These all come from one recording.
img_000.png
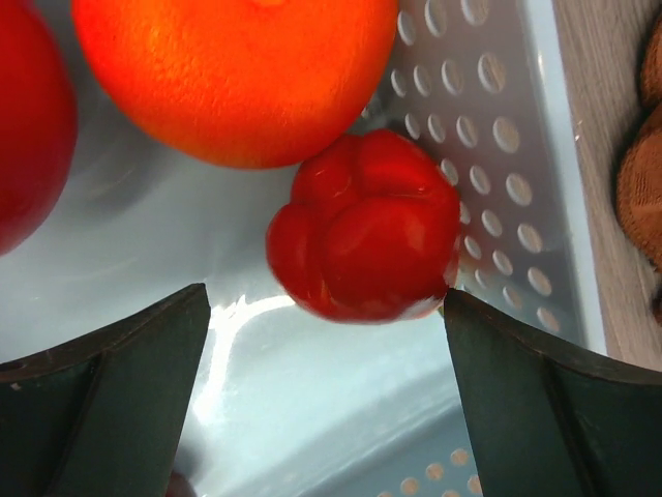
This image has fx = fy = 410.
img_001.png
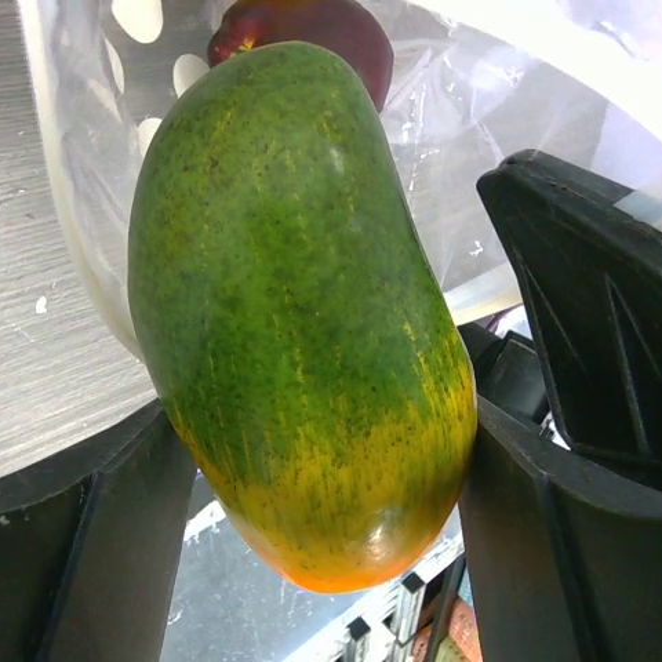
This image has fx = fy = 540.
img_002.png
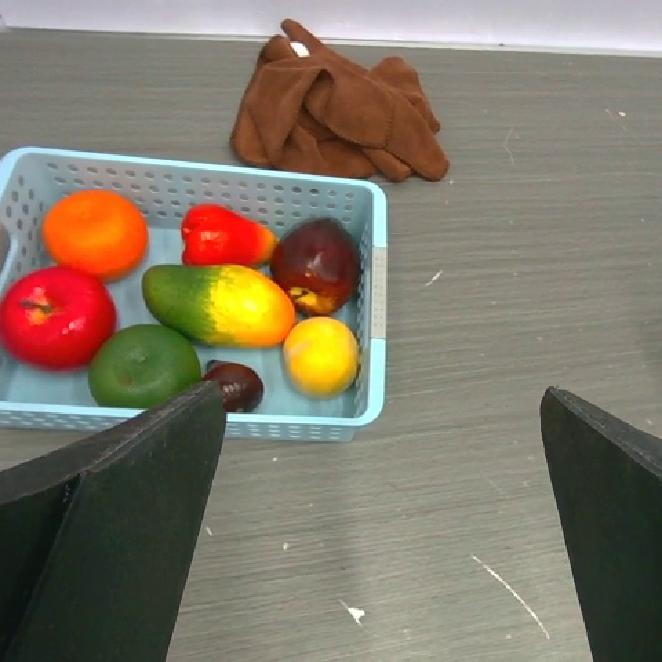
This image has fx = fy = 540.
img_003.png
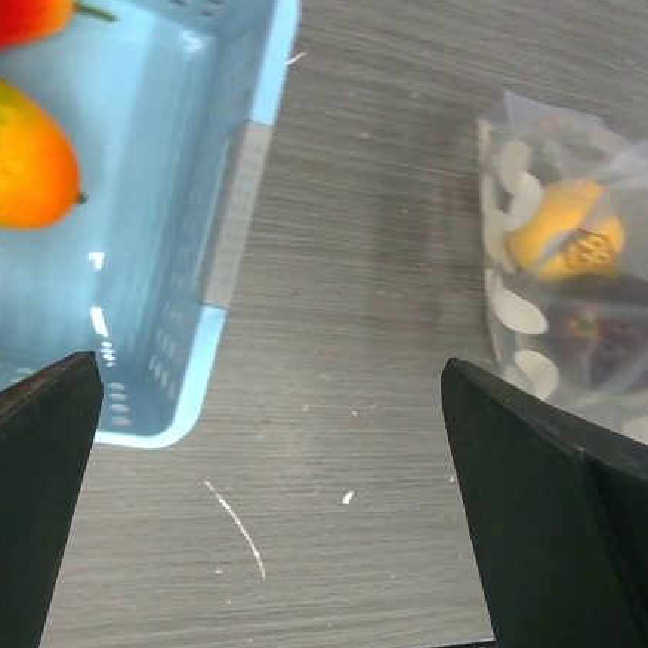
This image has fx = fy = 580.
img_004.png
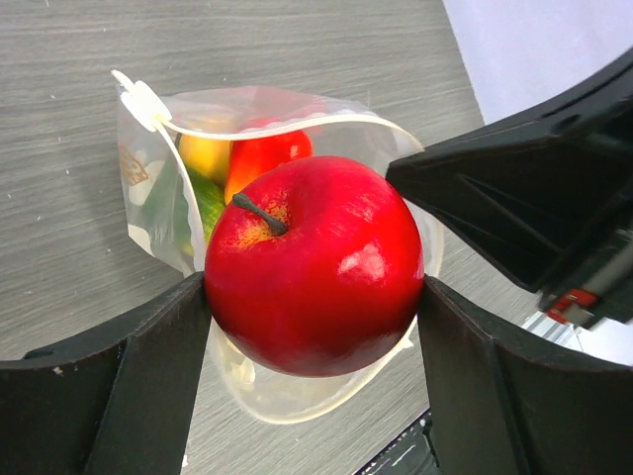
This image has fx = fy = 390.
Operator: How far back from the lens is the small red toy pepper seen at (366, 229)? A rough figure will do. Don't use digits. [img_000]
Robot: eleven centimetres
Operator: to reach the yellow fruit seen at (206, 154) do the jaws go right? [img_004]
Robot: nope
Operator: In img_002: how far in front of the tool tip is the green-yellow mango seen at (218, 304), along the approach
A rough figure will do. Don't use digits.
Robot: nineteen centimetres
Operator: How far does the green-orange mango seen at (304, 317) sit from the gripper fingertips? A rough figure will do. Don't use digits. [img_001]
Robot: six centimetres
